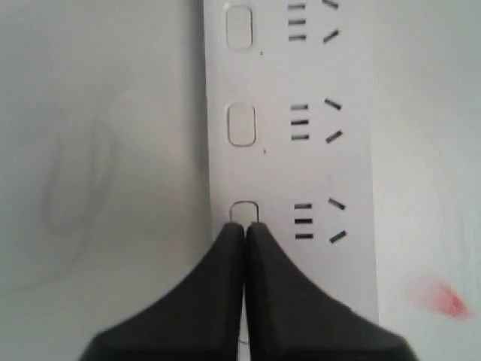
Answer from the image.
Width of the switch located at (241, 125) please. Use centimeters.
1.2 centimeters
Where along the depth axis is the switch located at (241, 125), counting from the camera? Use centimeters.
15.7 centimeters
